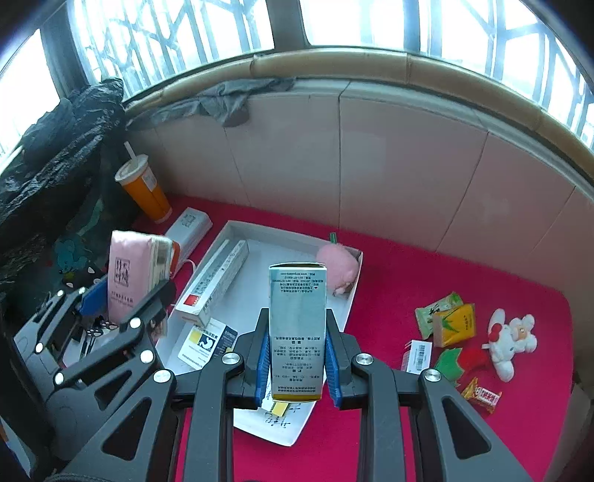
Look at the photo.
Prompt: is the spot at pixel [319, 72] closer than 100 millimetres to the camera
Response: no

Prompt: Of the spot at pixel [252, 268] and the spot at pixel [387, 351], which one is farther from the camera?
Response: spot at pixel [252, 268]

Prompt: How far is the spot at pixel [256, 423] from me, looking through this camera? In mm, please. No need to be exact. Leave out the unit.
Response: 259

Prompt: Is the spot at pixel [354, 124] nearer to the camera than the spot at pixel [485, 282], or the other way round?
Response: spot at pixel [354, 124]

